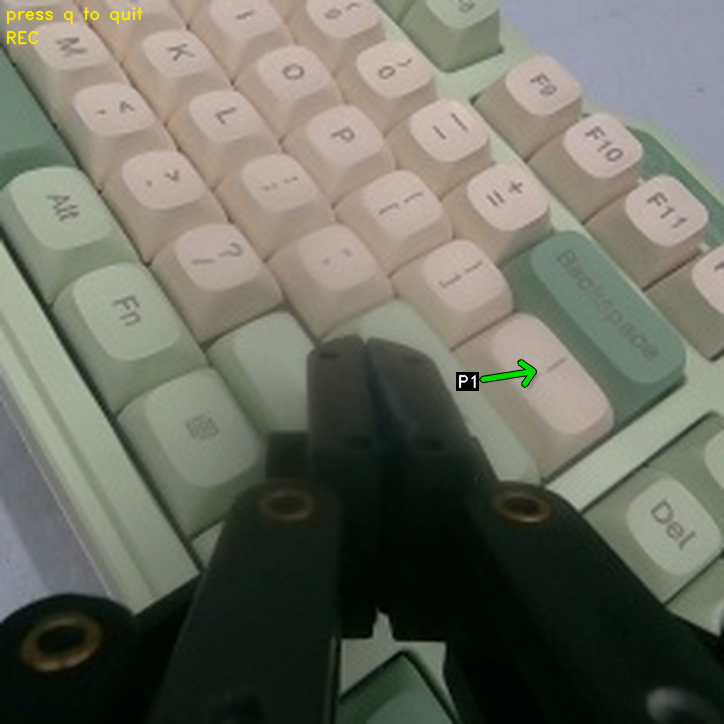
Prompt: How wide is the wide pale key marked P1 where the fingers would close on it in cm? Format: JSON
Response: {"value_cm": 1.6}

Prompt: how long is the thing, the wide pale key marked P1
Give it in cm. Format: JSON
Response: {"value_cm": 2.5}

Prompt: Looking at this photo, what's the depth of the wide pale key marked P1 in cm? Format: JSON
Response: {"value_cm": 11.9}

